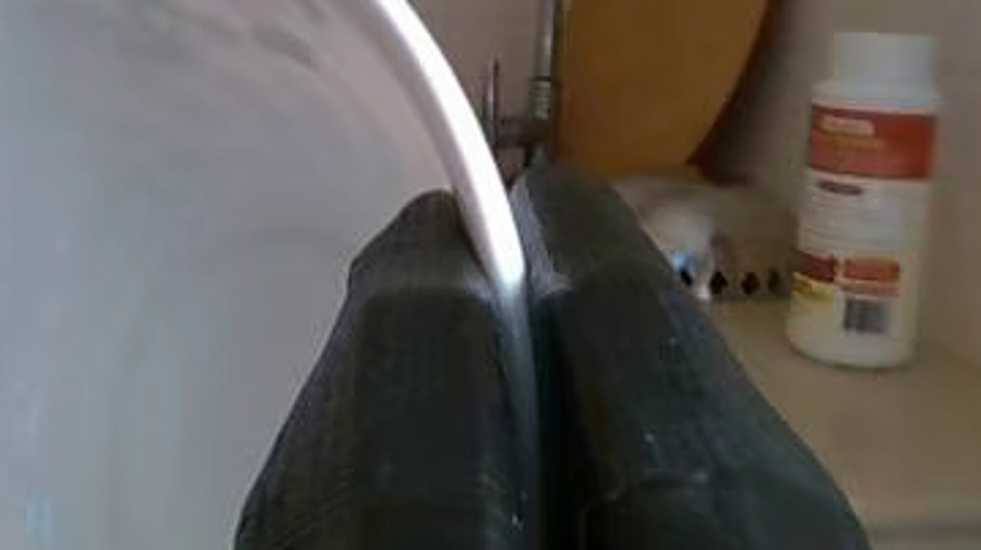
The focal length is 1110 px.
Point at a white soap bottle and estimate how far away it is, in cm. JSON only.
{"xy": [873, 107], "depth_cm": 44.1}
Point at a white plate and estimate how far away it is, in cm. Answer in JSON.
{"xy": [66, 202], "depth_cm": 15.9}
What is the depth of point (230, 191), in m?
0.150
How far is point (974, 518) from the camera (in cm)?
34.5
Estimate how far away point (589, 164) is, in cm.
77.7
